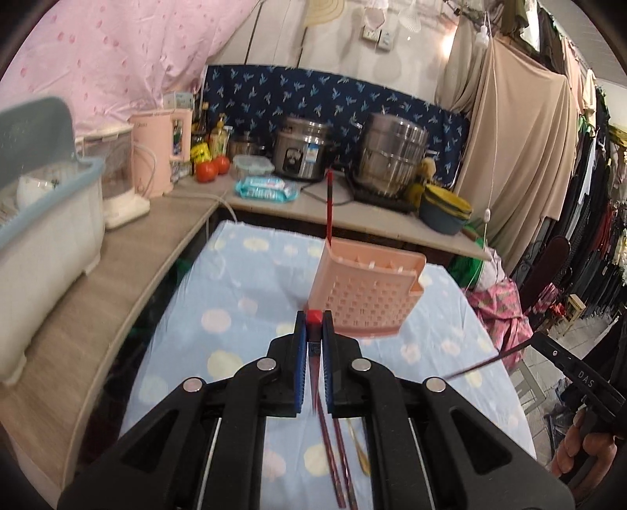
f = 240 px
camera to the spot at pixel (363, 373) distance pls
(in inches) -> 2.8 in.
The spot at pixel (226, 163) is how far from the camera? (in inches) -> 33.9 in.
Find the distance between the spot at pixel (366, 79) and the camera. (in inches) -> 40.8 in.
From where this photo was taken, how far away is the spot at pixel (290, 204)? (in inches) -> 30.0 in.
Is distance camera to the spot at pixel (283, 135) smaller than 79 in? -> Yes.
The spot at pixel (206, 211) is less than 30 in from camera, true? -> Yes.
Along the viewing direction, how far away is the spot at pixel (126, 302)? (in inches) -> 10.9 in.
